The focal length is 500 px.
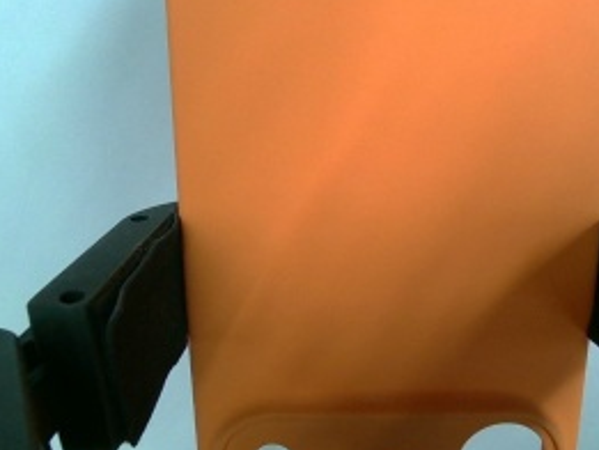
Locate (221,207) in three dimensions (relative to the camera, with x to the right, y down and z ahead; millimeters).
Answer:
(-12, -3, 82)

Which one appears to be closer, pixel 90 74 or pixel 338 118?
pixel 338 118

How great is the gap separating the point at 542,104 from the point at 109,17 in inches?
5.15

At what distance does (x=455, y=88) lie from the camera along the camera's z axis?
7.4 cm

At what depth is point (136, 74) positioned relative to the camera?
0.512 ft

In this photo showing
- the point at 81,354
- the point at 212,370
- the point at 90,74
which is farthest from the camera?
the point at 90,74

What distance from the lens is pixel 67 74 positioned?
0.16m

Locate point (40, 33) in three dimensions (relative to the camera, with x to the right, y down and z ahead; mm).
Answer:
(-76, -56, 156)

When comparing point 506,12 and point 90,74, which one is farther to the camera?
point 90,74

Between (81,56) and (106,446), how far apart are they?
0.12 m

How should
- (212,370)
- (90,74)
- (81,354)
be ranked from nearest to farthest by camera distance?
(81,354) < (212,370) < (90,74)

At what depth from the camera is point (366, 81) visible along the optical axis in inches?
2.97

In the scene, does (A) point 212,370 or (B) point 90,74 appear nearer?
(A) point 212,370

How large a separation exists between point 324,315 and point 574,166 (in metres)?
0.05

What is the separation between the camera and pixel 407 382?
0.08m

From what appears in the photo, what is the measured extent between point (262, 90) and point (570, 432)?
0.08m

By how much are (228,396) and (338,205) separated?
3.9cm

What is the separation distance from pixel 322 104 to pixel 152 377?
0.159 feet

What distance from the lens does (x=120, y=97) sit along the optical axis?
0.16 meters

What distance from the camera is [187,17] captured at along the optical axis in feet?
0.25

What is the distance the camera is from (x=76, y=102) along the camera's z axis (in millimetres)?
158

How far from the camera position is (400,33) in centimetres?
7.3

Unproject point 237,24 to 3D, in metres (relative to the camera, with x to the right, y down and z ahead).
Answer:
(-0.009, -0.030, 0.076)
